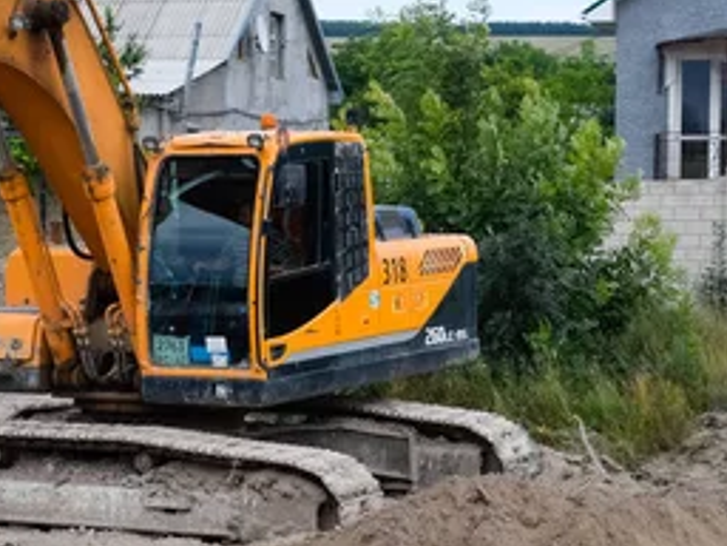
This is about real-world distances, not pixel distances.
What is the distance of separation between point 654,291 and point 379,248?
5.40 meters

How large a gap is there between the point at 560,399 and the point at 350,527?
25.7 feet

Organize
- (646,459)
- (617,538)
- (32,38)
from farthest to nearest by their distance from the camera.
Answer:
(646,459), (32,38), (617,538)

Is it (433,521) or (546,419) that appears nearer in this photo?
(433,521)

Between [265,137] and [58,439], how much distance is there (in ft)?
6.99

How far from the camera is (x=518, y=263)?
652 inches

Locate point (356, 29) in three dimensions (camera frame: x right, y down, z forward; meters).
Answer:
(-0.27, -8.75, 71.73)

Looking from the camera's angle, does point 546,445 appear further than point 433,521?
Yes

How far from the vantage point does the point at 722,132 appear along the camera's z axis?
30934 mm

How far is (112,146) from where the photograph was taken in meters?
11.2

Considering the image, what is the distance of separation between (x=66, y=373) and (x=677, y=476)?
518 cm

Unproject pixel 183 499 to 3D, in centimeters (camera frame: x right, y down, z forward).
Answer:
(-101, 127, 1101)

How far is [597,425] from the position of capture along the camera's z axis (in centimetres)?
1571

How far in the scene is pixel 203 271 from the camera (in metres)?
11.2

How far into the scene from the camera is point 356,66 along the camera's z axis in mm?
50243

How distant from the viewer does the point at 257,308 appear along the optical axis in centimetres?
1109

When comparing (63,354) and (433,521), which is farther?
(63,354)

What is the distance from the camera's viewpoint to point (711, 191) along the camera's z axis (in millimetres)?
21421

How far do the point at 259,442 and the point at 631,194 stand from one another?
6.92 m

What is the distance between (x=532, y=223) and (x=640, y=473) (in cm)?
251

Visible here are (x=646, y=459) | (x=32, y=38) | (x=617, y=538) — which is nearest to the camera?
(x=617, y=538)

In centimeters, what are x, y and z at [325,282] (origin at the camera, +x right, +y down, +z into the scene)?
(-23, 6, 1163)

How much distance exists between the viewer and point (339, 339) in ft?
38.6
